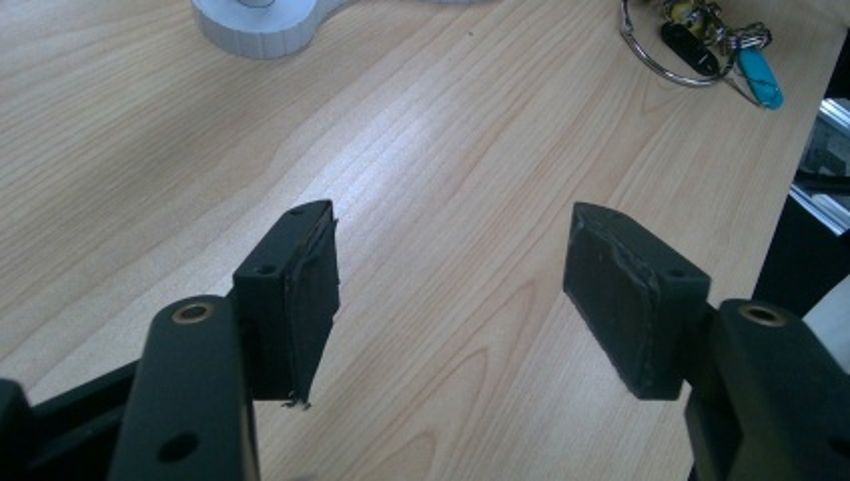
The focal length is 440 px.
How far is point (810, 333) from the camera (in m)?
0.066
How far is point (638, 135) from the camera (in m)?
0.250
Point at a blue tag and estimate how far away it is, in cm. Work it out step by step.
Position in the image: (762, 83)
Edge pixels: (746, 48), (775, 110)
Size in pixels = √((775 − 746)² + (110 − 48)²) = 68 px
Physical size ≈ 4.7 cm
Depth = focal length × physical size ÷ size in pixels = 440 × 4.7 ÷ 68 = 30.4 cm
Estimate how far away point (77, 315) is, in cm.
15.2
